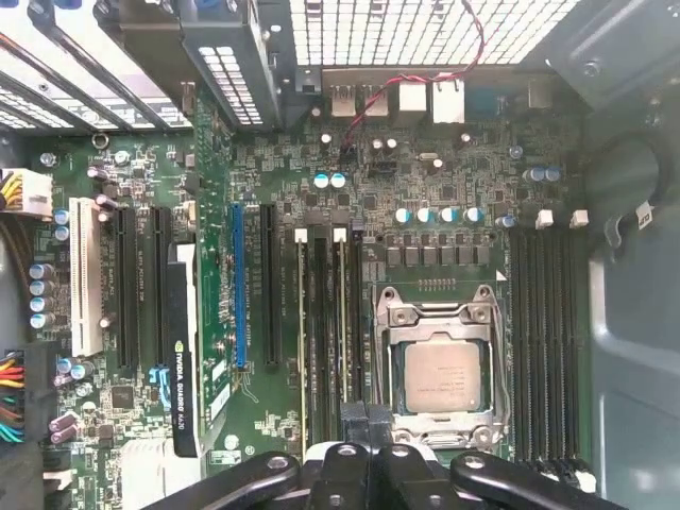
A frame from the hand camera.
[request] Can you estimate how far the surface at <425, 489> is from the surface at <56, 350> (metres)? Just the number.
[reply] 0.230
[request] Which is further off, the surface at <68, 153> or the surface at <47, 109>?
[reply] surface at <68, 153>
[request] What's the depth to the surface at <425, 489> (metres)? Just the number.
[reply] 0.090
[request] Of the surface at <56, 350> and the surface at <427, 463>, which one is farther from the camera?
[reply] surface at <56, 350>
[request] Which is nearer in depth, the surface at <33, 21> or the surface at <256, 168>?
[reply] surface at <33, 21>
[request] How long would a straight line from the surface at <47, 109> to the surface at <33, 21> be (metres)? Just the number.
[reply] 0.082
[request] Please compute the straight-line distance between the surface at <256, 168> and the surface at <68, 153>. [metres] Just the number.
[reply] 0.109
